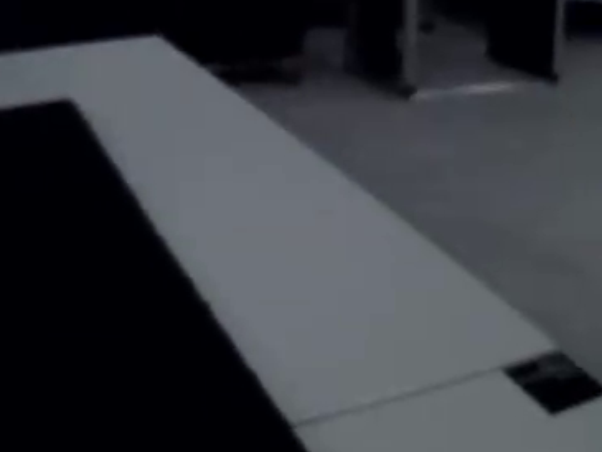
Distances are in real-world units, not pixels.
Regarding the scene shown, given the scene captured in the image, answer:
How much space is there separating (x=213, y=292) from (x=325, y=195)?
177 millimetres

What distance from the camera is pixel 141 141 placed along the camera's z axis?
81.4 centimetres

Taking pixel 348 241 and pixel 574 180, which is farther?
pixel 574 180

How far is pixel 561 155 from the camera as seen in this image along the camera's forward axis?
2985mm

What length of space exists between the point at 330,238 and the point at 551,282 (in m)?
1.644

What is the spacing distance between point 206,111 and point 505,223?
1720mm

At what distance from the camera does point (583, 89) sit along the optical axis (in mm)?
3779

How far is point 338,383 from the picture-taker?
49.0 centimetres

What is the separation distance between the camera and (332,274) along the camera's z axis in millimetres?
602

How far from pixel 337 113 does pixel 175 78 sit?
2262 mm

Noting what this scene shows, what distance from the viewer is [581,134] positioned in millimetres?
3224

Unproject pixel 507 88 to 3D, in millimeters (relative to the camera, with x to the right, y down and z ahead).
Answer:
(860, -576, 3684)

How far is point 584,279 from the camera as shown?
2.196 metres

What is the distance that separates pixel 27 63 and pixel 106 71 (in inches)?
4.44

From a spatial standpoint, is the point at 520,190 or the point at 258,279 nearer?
the point at 258,279

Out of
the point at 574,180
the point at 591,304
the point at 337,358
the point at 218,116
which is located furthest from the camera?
the point at 574,180

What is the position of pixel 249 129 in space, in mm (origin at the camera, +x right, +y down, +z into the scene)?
(-48, -90, 853)

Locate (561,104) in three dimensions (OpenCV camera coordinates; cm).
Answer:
(105.6, -49.4, 353.3)

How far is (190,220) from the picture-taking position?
66.9cm

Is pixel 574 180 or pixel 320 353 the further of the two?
pixel 574 180

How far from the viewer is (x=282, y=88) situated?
3478 millimetres

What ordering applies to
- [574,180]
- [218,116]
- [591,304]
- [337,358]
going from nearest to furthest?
[337,358] → [218,116] → [591,304] → [574,180]
